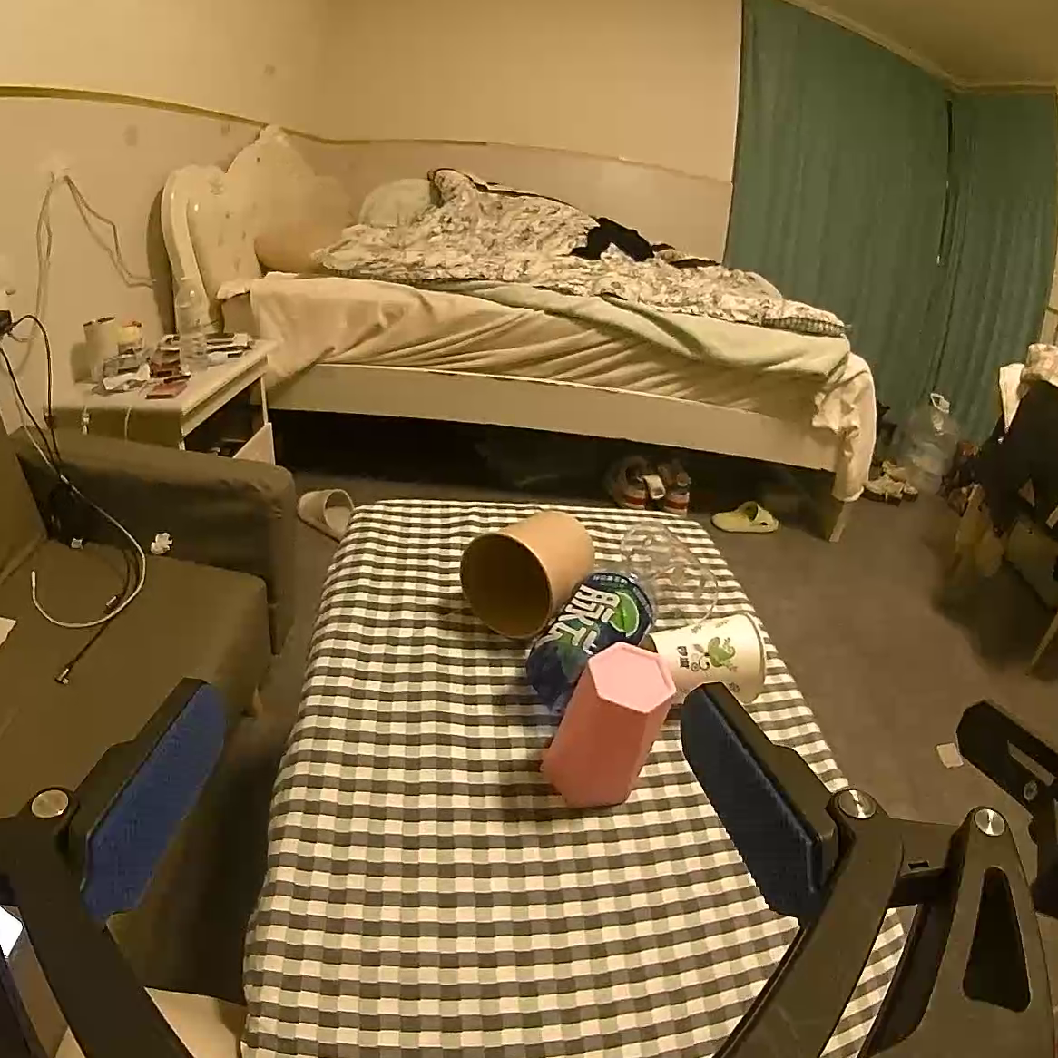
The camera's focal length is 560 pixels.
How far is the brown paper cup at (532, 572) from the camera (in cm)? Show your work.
Physical span: about 11.1 cm
Endpoints: (470, 604), (592, 543)
Span in the image = sqrt((592 - 470)^2 + (604 - 543)^2) = 136 px
Depth = focal length * physical span / span in the image = 560 * 11.1 / 136 = 45.7 cm
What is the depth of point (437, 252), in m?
1.452
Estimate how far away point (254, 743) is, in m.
0.865
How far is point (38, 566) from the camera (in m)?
0.753
